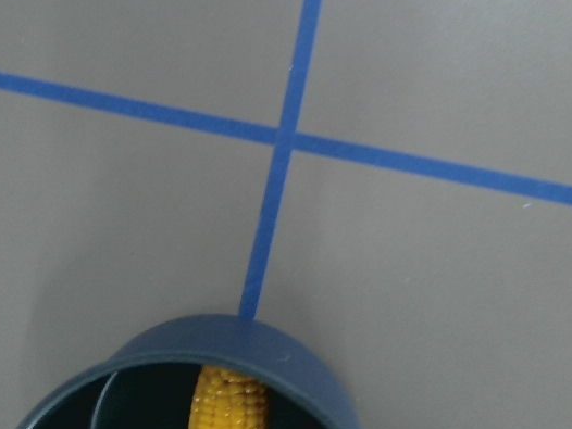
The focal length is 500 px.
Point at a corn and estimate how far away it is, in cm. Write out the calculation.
Position in the image: (231, 401)
Opposite edges: (193, 400), (266, 400)
Apparent span = 266 - 193 = 73 px
Physical span: about 3.7 cm
Distance = focal length * physical span / apparent span = 500 * 3.7 / 73 = 25.3 cm
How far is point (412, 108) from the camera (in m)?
0.273
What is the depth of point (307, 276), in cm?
27.8
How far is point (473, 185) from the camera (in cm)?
27.0
